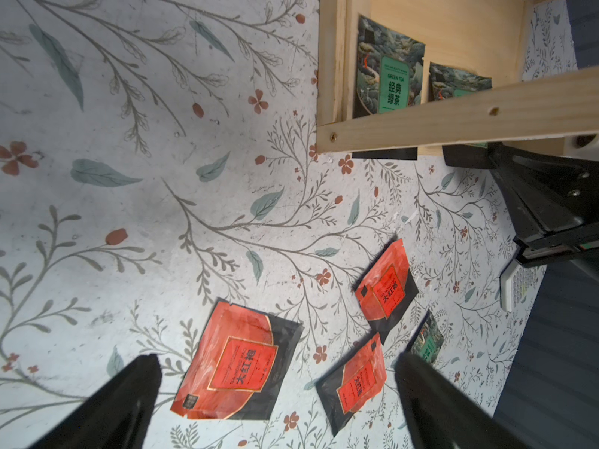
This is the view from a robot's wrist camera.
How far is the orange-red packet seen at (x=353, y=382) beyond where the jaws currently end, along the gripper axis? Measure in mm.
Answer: 104 millimeters.
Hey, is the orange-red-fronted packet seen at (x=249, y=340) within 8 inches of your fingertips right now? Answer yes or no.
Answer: Yes.
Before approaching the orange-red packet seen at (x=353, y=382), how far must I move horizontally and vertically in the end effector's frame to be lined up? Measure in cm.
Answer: 8.4 centimeters to the right; 17.1 centimeters down.
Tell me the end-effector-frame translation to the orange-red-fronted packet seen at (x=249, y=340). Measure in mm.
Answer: 20 millimeters to the left; 76 millimeters down; 74 millimeters forward.
